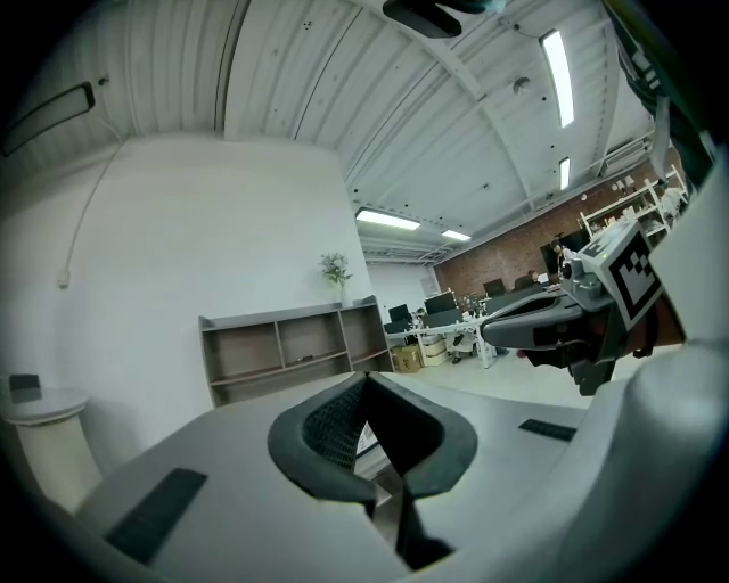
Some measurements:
- Give me the range from the camera to the spot at x=375, y=170. [inches]
- Estimated at 49.9 inches.
- Give me the range from the camera to the spot at x=287, y=334. [inches]
- Estimated at 23.5 inches.
- Give me the range from the camera to the spot at x=289, y=349. [inches]
- Estimated at 23.1 inches.
- Give me the range from the camera to the spot at x=206, y=300. [inches]
- Estimated at 18.2 inches.
- Give me the range from the camera to the spot at x=406, y=285. [inches]
- Estimated at 129.7 inches.
- Give me the range from the camera to the spot at x=426, y=295. [inches]
- Estimated at 136.1 inches.
- camera to the spot at x=295, y=214 distance pls
[inches]
- 28.9 inches or so.
- How far is the spot at x=375, y=170 located from the spot at x=206, y=300, in inches?
- About 57.4 inches apart.
